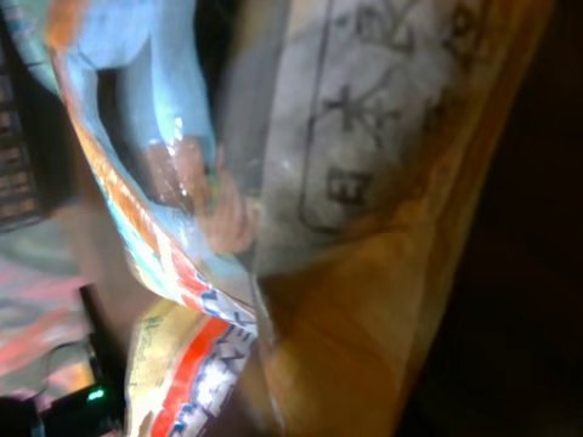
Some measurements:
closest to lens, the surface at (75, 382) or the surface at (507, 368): the surface at (507, 368)
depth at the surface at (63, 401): 50.5 cm
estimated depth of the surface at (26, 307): 99.2 cm
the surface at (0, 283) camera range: 92.8 cm
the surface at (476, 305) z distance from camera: 7.1 cm
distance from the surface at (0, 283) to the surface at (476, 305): 111.7 cm
